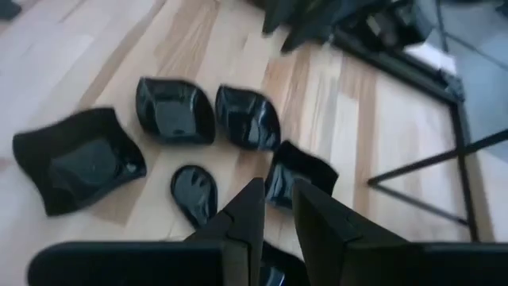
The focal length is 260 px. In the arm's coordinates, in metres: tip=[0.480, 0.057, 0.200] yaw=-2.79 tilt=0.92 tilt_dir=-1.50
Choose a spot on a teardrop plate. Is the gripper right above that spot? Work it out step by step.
Teardrop plate: pixel (194, 193)
Where the gripper would land: (200, 245)
Gap right in the picture ~ -0.014 m
Gap up in the picture ~ 0.052 m
Picture right, in the arm's axes = (cos(yaw), sin(yaw)) = (cos(-2.79), sin(-2.79)) = (-0.939, -0.344)
Picture up, in the arm's axes = (-sin(yaw), cos(yaw)) = (0.344, -0.939)
Move = gap right * picture right + gap up * picture up = -0.014 * (-0.939, -0.344) + 0.052 * (0.344, -0.939) = (0.031, -0.044) m
Target = tip + move = (0.480, 0.057) + (0.031, -0.044) = (0.511, 0.013) m
Distance to move = sqrt(0.031**2 + (-0.044)**2) = 0.054 m
Lined up (within 0.02 m)? 0.054 >= 0.02, so no
